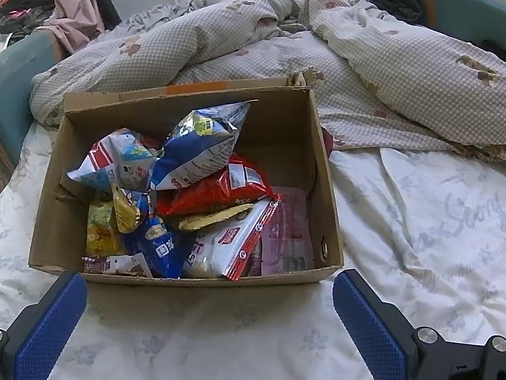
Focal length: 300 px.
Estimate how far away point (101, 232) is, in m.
0.295
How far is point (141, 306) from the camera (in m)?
0.299
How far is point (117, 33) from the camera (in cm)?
106.6
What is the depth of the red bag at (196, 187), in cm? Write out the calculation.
Physical span ≈ 10.8 cm
Edges: (157, 197), (263, 173)
Span in pixels = √((263 − 157)² + (197 − 173)²) = 109 px
Distance from the camera = focal length × physical span / span in pixels = 300 × 10.8 / 109 = 29.7 cm
